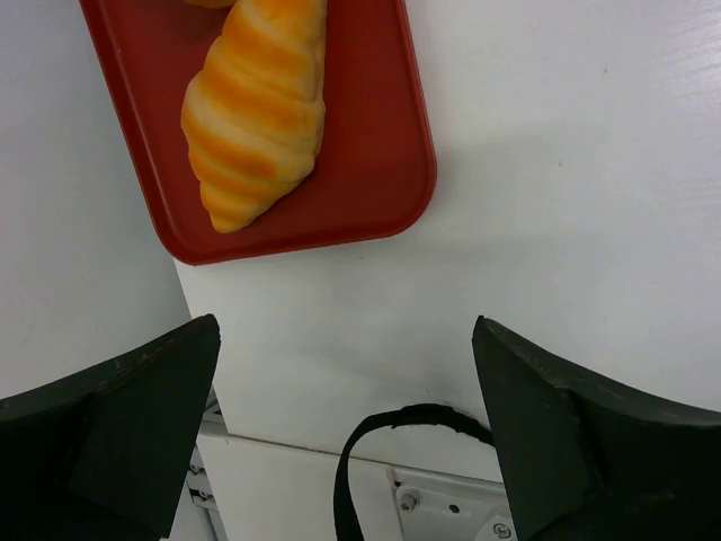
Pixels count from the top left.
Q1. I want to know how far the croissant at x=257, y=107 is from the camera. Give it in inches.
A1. 8.4 inches.

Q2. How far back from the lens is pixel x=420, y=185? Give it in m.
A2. The depth is 0.225 metres.

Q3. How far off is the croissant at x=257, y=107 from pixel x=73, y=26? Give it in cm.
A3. Estimated: 25.8 centimetres.

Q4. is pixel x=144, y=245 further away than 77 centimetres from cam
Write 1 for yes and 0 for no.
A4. 0

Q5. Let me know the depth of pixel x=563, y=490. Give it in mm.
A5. I'd estimate 83 millimetres.

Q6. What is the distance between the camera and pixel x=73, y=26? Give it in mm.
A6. Close to 353 millimetres.

